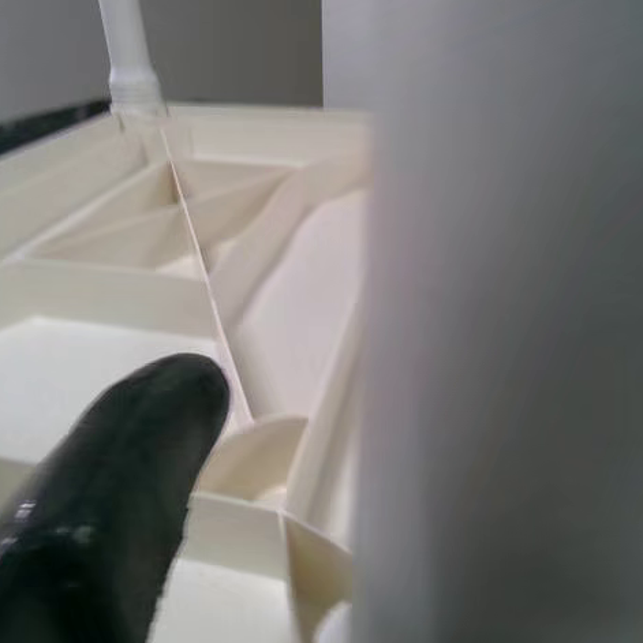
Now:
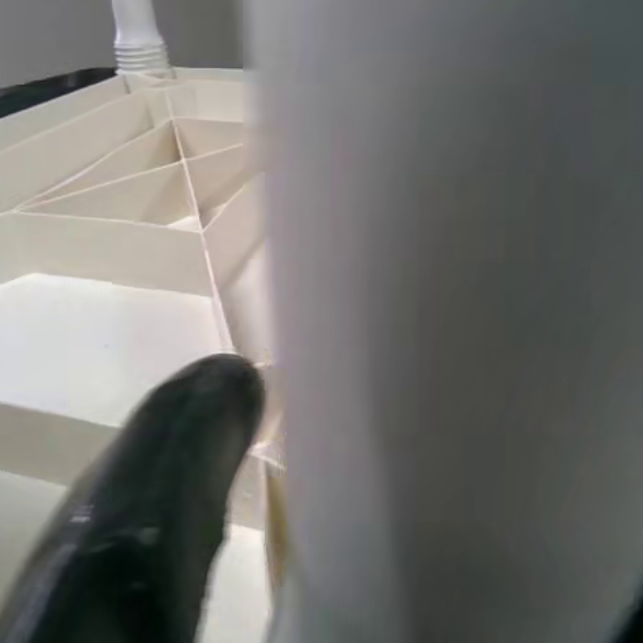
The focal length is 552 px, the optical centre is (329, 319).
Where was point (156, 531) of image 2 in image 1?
on the gripper
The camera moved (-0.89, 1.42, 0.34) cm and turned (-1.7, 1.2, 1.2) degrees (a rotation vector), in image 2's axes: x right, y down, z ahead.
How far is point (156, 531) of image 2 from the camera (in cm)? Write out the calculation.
In image 1: it moves with the camera, so can't triangulate
Depth ≈ 6.0 cm
